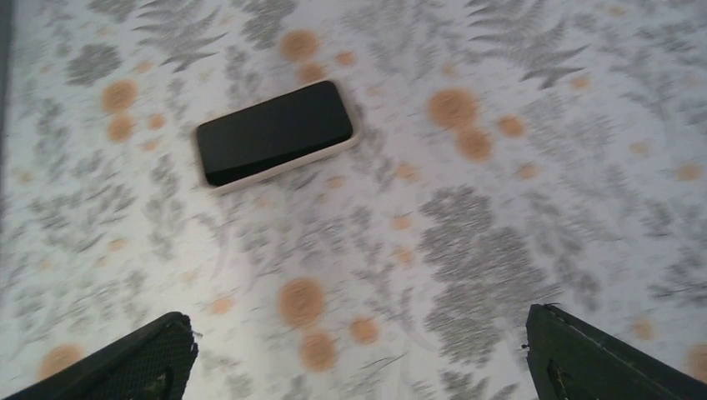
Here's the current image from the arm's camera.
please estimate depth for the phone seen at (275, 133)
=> 32.8 cm
